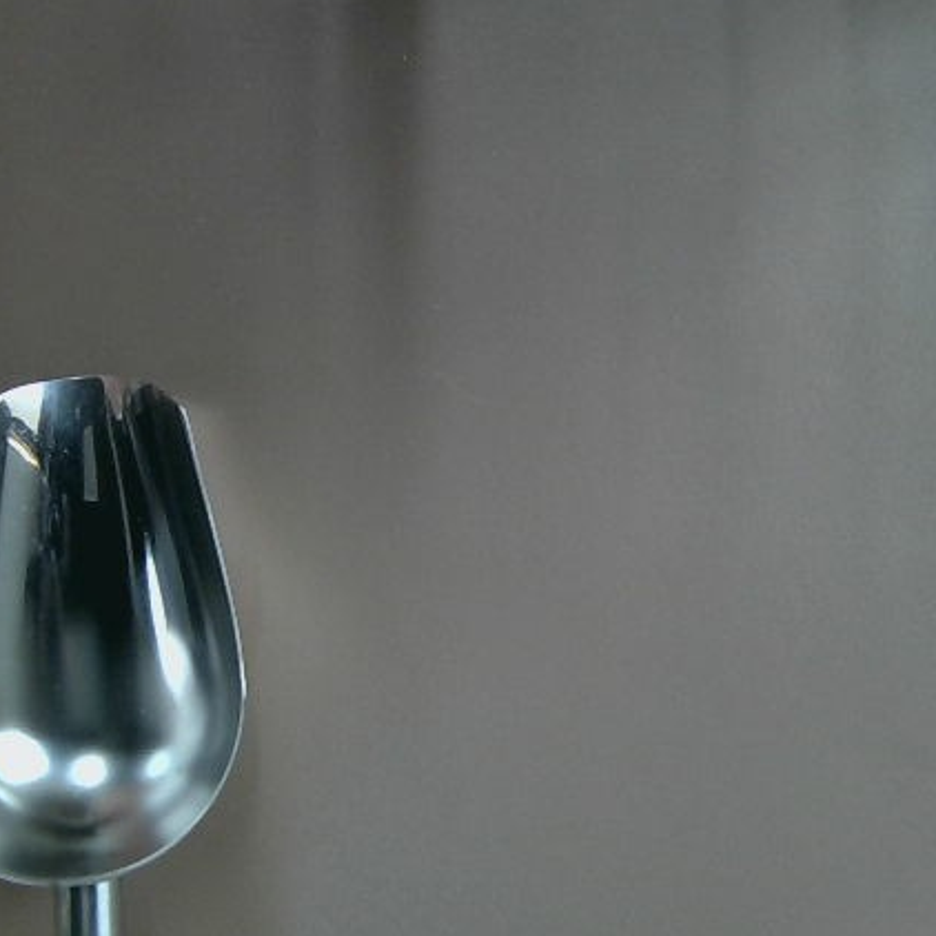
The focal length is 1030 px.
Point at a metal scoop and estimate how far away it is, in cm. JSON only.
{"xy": [72, 702], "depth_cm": 30.6}
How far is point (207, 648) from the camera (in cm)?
30.7
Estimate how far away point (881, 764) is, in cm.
34.9
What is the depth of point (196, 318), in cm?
33.0
